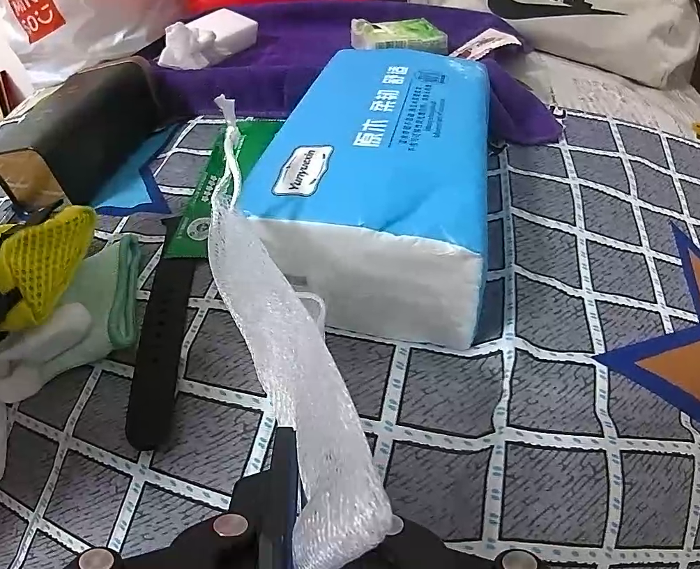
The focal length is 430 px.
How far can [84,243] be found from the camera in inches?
6.24

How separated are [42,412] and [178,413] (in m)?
0.073

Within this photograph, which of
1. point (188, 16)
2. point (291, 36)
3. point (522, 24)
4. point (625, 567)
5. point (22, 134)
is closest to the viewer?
point (625, 567)

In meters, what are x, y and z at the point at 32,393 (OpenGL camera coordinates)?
(-0.149, -0.048, -0.157)

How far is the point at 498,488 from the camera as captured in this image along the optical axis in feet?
0.381

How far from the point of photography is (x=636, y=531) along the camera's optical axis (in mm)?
98

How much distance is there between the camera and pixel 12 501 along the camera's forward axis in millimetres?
125

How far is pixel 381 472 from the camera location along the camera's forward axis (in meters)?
0.133

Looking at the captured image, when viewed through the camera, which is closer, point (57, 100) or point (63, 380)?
point (63, 380)

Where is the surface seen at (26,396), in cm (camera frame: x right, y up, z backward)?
(-15.2, -4.9, -15.5)

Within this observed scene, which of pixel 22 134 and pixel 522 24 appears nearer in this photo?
pixel 22 134

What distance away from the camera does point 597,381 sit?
0.467 feet

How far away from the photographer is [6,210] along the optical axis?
0.851 feet

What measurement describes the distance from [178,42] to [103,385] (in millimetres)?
256

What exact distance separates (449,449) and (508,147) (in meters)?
0.185

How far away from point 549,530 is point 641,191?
0.686 ft

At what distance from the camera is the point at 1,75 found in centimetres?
60.7
